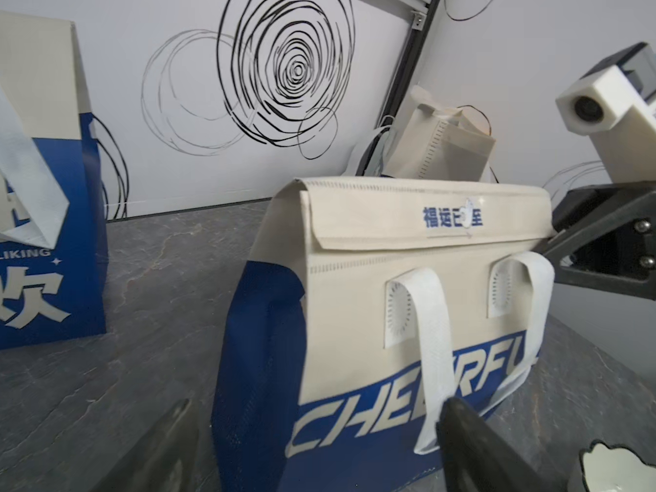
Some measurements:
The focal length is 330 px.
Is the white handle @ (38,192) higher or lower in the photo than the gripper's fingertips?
higher
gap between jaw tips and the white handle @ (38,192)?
265 millimetres
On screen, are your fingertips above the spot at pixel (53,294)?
no
